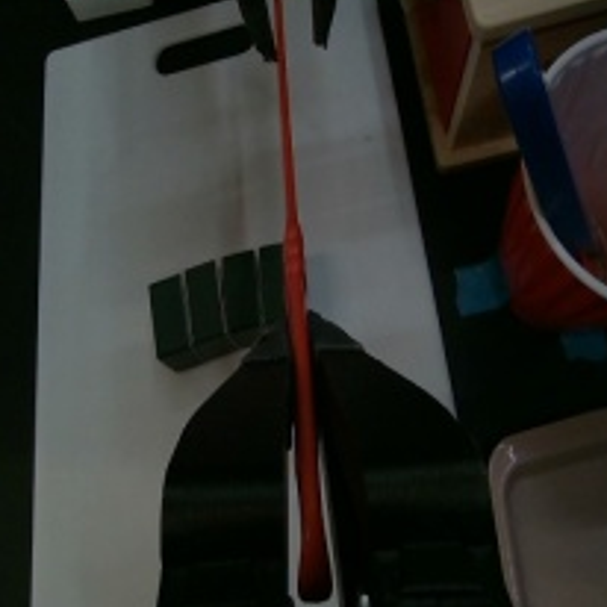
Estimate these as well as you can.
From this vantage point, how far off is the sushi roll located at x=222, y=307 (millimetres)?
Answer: It's about 274 mm away.
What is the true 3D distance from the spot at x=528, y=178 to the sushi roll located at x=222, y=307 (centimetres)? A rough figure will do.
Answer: About 17 cm apart.
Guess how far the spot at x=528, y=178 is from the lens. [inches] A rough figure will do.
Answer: Its depth is about 8 in.
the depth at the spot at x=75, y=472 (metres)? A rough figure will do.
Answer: The camera is 0.29 m from the spot at x=75, y=472.
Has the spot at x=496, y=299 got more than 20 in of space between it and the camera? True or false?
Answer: false
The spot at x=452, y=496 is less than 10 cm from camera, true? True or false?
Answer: true
